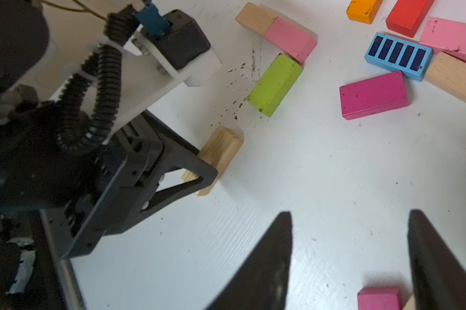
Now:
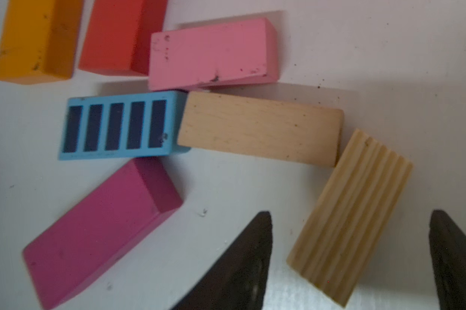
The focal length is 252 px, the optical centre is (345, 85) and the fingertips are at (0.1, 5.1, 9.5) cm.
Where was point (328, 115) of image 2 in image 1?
out of view
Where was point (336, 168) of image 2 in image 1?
out of view
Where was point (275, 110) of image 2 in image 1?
out of view
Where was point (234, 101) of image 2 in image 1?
[464, 65]
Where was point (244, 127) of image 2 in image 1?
[465, 80]
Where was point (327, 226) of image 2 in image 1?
out of view
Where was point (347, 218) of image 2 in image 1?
out of view
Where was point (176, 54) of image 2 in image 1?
[439, 31]
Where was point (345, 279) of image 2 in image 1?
out of view
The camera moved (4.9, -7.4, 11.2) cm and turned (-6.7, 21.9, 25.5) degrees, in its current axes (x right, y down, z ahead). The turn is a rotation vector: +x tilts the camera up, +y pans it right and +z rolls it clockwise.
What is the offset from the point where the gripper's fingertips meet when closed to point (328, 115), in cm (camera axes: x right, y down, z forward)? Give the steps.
Same point in image 1: out of view, so can't triangulate
Estimated depth ≈ 12.1 cm
Right of the camera = (x − centre x) × depth / focal length = (328 − 345) × 12.1 / 252 = -0.8 cm
Down from the camera = (y − centre y) × depth / focal length = (115 − 85) × 12.1 / 252 = 1.4 cm
From the fingertips = (right, down, depth) − fingertips = (-0.8, 1.4, 12.1) − (0.1, 5.1, 9.5) = (-0.9, -3.7, 2.6) cm
Would the fingertips close on that exact spot? no
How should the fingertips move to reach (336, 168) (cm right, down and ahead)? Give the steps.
Same point in image 1: out of view, so can't triangulate
Estimated depth ≈ 11.2 cm
Right of the camera ≈ -0.4 cm
Down from the camera ≈ 3.4 cm
From the fingertips = (right, down, depth) − fingertips = (-0.4, 3.4, 11.2) − (0.1, 5.1, 9.5) = (-0.5, -1.7, 1.7) cm
Would the fingertips close on that exact spot? no
